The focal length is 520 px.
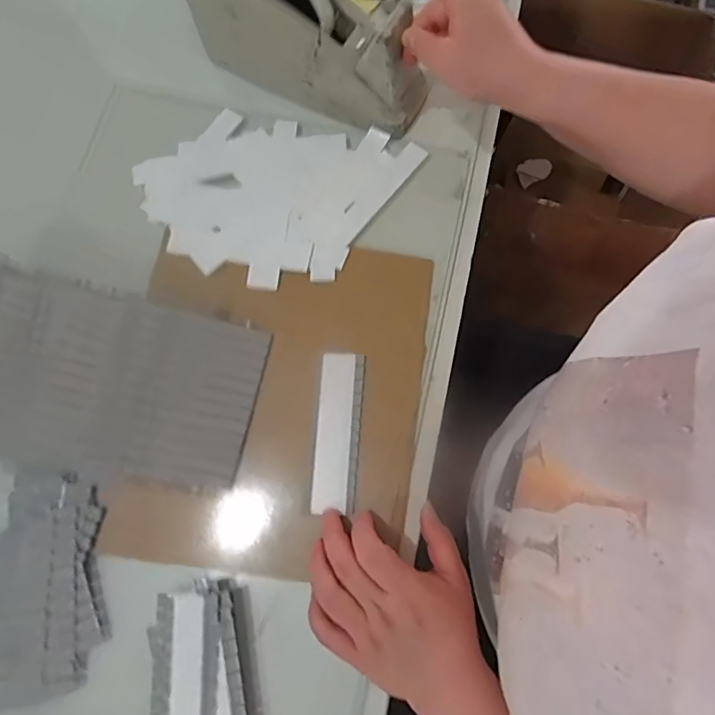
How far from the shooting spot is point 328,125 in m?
0.499

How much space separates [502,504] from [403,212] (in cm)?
26.6

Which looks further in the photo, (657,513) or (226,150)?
(226,150)

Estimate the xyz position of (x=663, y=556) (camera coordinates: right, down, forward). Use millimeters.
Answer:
(144, 93, 226)

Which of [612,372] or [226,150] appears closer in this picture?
[612,372]

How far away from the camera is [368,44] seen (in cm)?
44.3

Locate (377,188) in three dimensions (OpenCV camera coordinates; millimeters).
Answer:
(22, -154, 469)

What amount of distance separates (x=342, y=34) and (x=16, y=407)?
384 millimetres

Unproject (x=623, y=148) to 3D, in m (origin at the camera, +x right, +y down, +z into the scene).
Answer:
(0.203, -0.159, 0.365)

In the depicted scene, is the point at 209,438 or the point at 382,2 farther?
the point at 382,2

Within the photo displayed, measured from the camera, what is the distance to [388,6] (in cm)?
52.7

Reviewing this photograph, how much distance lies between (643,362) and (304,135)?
36.8 cm

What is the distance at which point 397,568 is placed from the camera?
1.177ft

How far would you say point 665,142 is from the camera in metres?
0.348

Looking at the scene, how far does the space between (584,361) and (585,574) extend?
0.123 metres

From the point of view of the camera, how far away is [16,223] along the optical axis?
0.553 meters

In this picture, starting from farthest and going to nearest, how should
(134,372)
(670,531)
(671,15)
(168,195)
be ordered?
(671,15)
(168,195)
(134,372)
(670,531)

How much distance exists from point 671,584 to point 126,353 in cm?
38.0

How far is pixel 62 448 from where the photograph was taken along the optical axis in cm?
39.6

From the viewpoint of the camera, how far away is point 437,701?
35.4 centimetres

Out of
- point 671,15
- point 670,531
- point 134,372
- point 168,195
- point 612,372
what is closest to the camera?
point 670,531

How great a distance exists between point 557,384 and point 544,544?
10.0 centimetres

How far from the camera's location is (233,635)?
381mm
